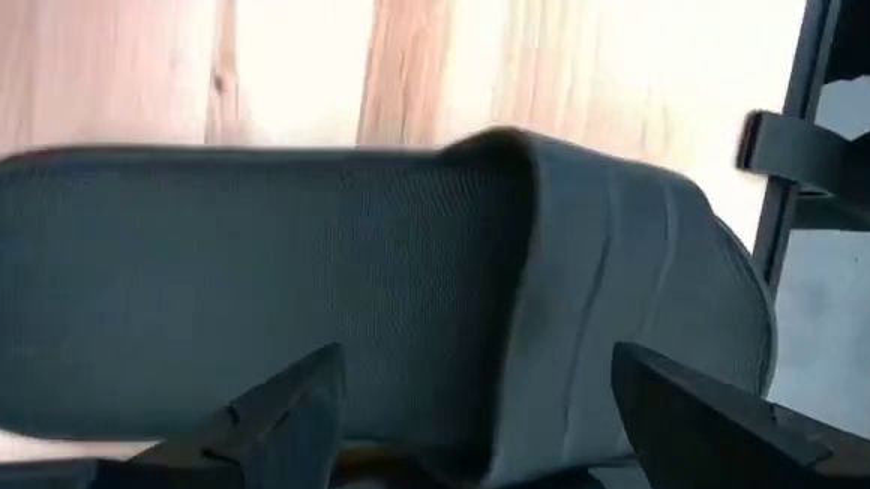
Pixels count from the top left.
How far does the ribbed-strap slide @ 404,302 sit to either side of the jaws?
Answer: left 2.1 cm
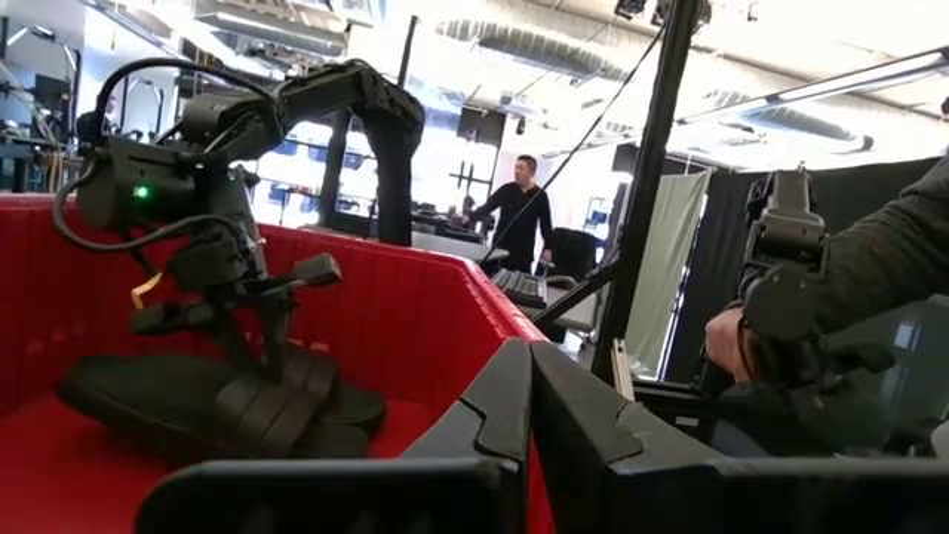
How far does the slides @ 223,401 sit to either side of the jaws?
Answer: left 22.3 cm
